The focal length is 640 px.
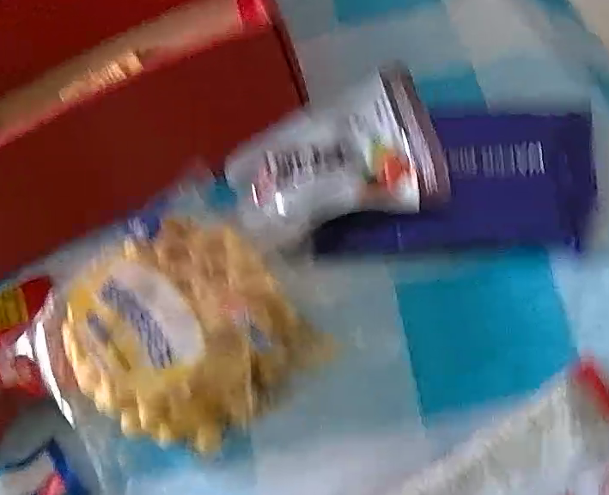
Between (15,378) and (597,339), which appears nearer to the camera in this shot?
(597,339)

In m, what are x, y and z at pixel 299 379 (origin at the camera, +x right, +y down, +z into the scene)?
(-0.002, 0.044, 0.211)

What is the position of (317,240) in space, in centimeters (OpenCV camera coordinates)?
(0.5, -0.3, 23.5)

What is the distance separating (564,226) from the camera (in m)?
0.21

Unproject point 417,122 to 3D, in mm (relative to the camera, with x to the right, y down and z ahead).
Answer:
(40, -47, 231)

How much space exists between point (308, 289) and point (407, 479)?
78mm

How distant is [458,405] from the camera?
193mm

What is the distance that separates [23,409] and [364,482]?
14.1cm

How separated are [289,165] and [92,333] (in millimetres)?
96

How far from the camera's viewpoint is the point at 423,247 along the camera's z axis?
22.2cm

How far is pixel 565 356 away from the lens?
0.19 meters

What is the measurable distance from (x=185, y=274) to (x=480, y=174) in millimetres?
108

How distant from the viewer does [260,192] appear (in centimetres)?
25.0

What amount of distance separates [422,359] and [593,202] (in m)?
0.09

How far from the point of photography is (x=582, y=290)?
20.4 centimetres

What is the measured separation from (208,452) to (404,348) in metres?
0.07

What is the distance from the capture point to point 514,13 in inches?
11.83

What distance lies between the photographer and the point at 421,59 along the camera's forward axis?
0.29 metres

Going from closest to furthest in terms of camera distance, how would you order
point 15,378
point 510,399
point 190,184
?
point 510,399 → point 15,378 → point 190,184

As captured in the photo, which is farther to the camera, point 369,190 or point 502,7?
point 502,7

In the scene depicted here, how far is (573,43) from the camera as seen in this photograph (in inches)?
11.38

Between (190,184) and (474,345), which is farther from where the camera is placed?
(190,184)

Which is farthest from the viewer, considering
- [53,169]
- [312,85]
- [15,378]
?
[312,85]
